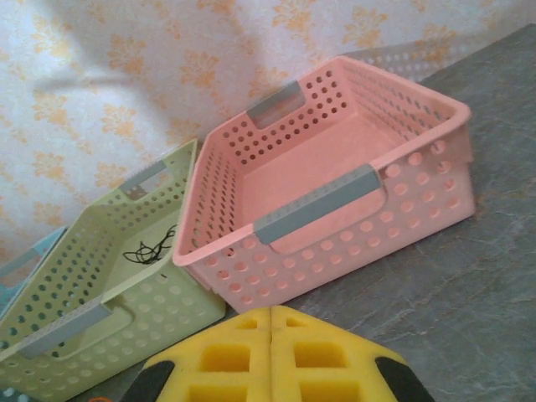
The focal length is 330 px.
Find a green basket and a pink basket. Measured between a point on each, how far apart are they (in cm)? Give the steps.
Green basket: at (95, 311), depth: about 23.3 cm
Pink basket: at (298, 200), depth: about 20.0 cm
Difference across the image: about 16.4 cm
Depth difference = 23.3 - 20.0 = 3.3 cm
Distance = sqrt(difference across the image^2 + depth difference^2) = sqrt(16.4^2 + 3.3^2) = 16.7 cm
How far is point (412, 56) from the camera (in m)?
0.432
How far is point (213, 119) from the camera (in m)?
0.473
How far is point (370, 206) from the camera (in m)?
0.217
